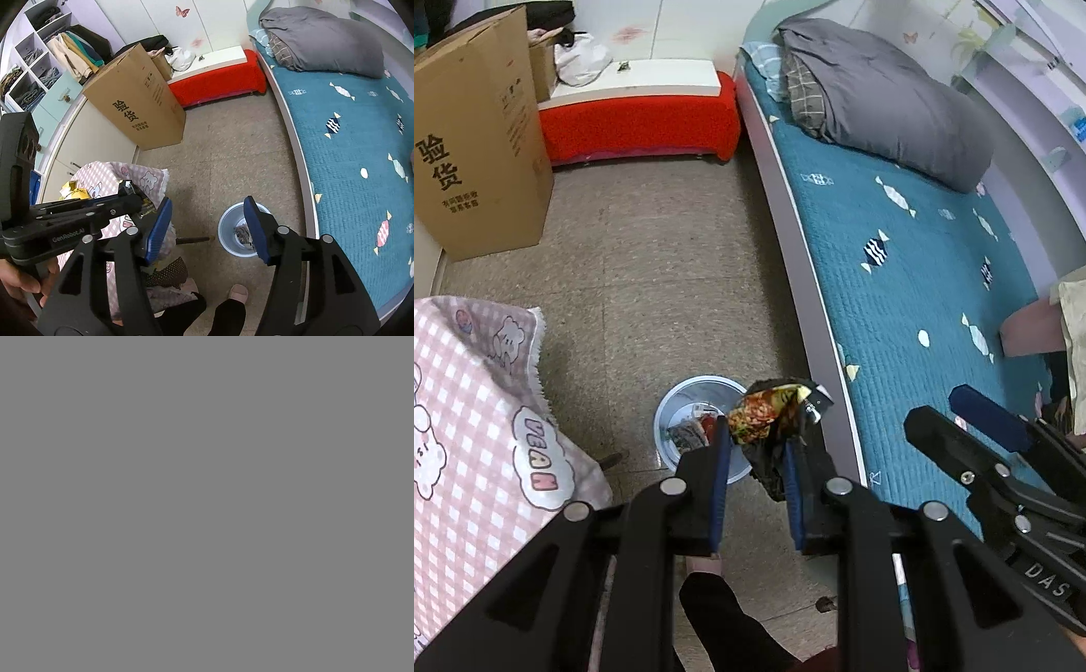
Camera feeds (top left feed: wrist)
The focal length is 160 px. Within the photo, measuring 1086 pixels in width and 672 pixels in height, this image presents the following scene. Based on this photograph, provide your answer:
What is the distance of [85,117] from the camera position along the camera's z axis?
875 millimetres

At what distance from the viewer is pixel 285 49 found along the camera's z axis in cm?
65.0

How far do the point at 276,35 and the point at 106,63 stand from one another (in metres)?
1.288

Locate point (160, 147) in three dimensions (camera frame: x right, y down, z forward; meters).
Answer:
(-0.430, -0.106, 1.408)

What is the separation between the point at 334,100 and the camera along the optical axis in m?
0.568

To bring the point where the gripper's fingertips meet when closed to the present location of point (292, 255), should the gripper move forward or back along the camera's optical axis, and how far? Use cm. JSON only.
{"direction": "back", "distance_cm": 7.1}

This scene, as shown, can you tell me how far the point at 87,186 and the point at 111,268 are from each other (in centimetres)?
29.5

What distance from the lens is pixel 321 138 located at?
1.692 ft

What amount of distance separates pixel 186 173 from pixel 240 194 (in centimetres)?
43.7

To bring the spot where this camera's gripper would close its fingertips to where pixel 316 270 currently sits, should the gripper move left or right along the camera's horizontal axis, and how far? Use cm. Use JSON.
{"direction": "right", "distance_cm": 5.3}

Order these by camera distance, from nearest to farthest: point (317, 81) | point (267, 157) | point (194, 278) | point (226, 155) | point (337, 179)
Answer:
point (337, 179) < point (317, 81) < point (194, 278) < point (267, 157) < point (226, 155)

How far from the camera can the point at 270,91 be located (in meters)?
1.295

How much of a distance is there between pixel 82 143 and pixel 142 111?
49.7 centimetres

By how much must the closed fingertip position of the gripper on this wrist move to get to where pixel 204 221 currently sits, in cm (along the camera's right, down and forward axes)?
(-2.4, 35.8, 82.7)

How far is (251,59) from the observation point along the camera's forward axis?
3.473 feet

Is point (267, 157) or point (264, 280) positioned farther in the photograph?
point (267, 157)

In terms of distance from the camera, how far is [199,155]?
121.6cm

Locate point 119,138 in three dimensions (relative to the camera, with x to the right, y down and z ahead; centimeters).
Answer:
(-76.2, -17.0, 120.8)

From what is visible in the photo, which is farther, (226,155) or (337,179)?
(226,155)

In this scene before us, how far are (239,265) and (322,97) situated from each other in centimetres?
100.8

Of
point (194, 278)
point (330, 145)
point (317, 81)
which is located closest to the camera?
point (330, 145)

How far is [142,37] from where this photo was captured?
1070 millimetres

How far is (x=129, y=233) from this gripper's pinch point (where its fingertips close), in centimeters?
7.1

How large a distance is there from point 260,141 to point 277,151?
5.75 inches

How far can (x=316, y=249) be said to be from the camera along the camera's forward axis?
0.199 ft

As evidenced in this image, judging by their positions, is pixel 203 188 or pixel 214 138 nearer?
pixel 203 188

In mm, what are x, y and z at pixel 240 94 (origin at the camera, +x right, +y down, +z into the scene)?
(310, -608, 1396)
